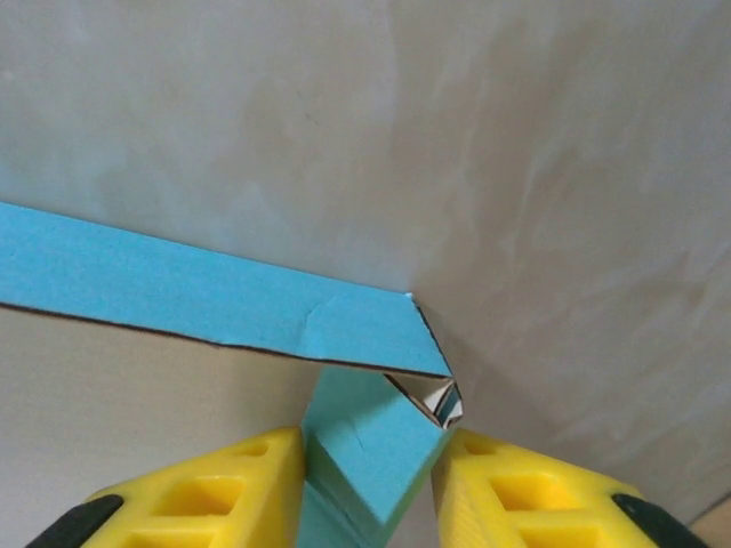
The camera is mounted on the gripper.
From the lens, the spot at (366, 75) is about 6.6 centimetres away.
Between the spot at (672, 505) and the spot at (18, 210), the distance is 21.9 centimetres.
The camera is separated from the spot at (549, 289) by 9.7 centimetres.
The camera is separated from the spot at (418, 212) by 8.1 centimetres.
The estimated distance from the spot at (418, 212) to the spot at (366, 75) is 2.5 centimetres.
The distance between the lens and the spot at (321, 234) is 8.0 centimetres.
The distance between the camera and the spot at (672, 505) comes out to 16.8 centimetres.
